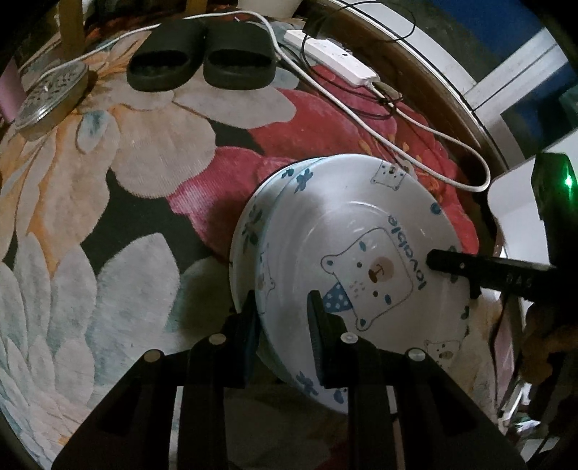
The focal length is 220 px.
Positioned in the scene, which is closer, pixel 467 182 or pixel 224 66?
pixel 224 66

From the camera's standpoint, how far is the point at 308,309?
0.107m

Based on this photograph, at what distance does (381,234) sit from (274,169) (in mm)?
113

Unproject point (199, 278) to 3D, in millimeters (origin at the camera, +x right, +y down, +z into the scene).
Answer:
(-66, 28, 156)

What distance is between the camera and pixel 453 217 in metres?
0.289

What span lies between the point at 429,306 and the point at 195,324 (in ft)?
0.609

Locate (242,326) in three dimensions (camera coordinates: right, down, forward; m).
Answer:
(-0.019, 0.035, 0.085)

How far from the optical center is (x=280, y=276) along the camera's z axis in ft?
0.405

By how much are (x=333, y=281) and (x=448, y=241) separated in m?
0.117

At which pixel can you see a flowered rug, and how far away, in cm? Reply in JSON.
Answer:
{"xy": [108, 173], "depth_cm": 14.8}

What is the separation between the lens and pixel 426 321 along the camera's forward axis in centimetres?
14.7

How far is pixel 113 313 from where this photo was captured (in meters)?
0.124

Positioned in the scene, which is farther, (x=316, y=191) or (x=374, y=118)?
(x=374, y=118)

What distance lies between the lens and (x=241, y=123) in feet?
0.681

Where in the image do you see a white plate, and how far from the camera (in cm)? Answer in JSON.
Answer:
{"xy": [346, 231], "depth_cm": 15.3}

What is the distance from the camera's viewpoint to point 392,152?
0.277 metres

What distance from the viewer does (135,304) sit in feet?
0.436

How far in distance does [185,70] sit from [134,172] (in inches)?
5.80

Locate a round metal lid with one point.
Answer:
(54,97)

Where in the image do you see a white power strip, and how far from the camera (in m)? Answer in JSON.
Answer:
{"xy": [330, 55], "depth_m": 0.280}
